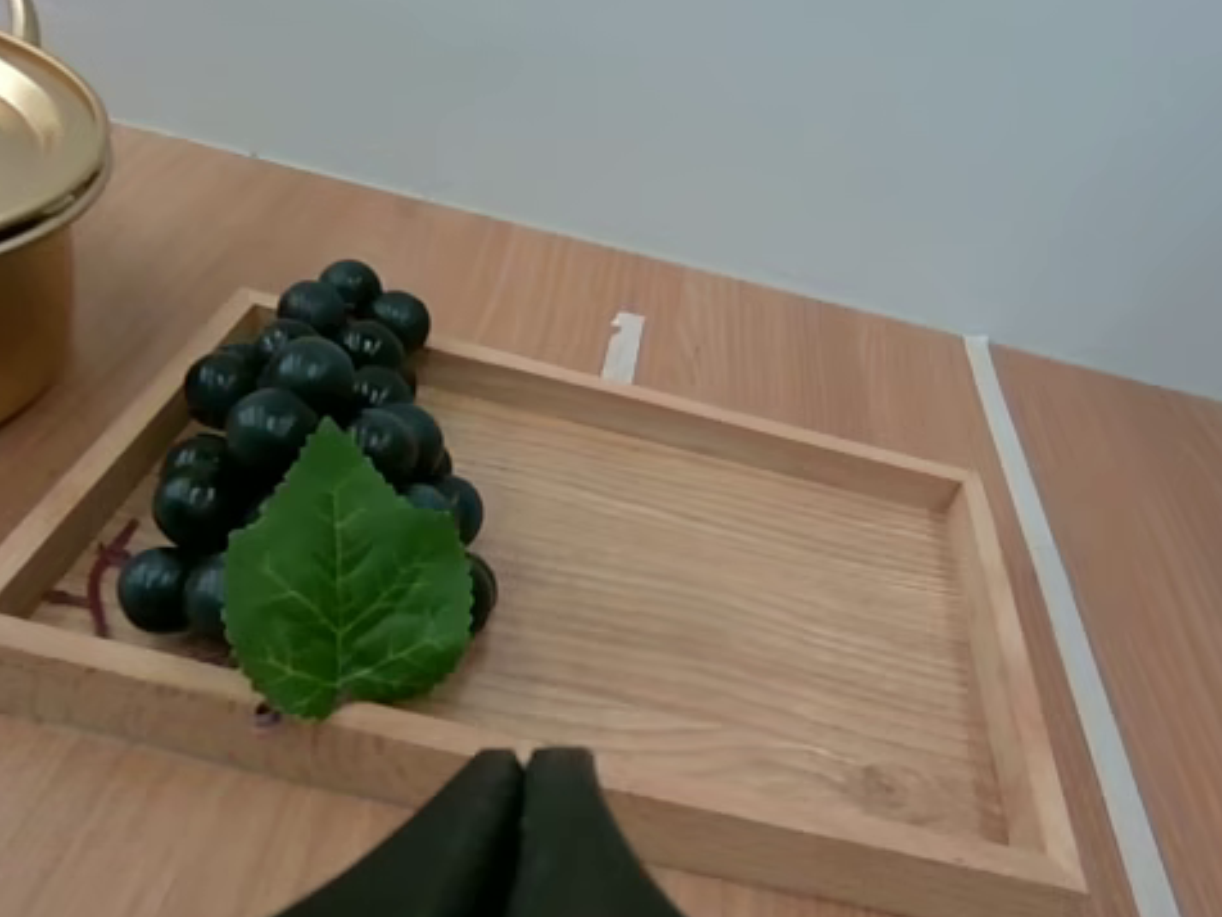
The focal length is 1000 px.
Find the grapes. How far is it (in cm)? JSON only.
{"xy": [304, 432], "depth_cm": 22.4}
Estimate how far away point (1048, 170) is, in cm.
42.9
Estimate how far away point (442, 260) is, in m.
0.424
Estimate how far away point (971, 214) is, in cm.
44.4
